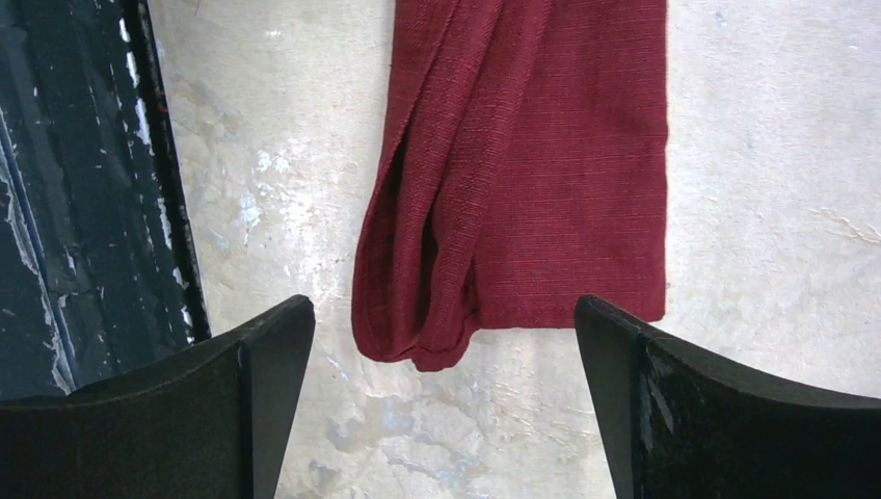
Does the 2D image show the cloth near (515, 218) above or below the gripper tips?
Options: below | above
above
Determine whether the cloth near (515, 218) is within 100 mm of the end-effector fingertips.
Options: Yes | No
Yes
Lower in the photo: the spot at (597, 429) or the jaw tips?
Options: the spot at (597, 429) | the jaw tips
the spot at (597, 429)
